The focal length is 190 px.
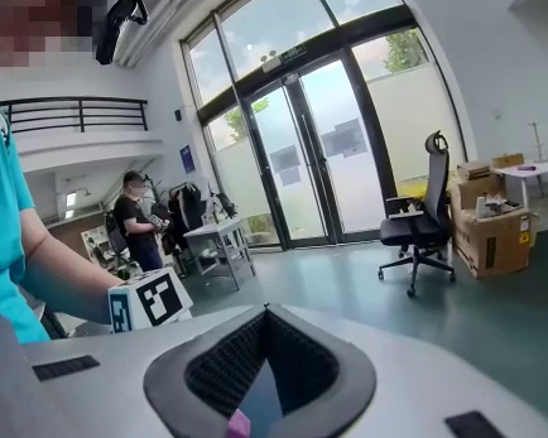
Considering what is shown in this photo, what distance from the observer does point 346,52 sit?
1.81 meters

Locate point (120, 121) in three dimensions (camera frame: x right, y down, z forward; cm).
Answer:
(-302.6, -191.7, 286.8)

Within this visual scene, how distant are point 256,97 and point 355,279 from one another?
2754 millimetres

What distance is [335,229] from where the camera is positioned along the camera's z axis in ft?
8.53

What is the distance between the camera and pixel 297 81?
7.299 ft

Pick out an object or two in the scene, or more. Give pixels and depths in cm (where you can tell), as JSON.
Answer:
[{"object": "person", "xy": [135, 221]}, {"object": "black office chair", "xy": [423, 224], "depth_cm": 131.1}]

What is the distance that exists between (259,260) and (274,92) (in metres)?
2.54

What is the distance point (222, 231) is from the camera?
2121mm

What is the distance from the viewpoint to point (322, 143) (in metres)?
2.36

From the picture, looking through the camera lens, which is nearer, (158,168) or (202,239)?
(202,239)

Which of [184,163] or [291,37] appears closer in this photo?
[291,37]

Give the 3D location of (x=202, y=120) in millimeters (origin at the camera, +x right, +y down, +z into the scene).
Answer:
(-1281, -1781, 3069)

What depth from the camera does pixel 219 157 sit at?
10.553 ft

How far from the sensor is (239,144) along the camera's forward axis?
2.95 meters

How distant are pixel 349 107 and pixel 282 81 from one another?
1002 mm

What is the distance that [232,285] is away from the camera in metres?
2.37

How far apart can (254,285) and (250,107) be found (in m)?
2.56

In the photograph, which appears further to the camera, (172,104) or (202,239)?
(172,104)
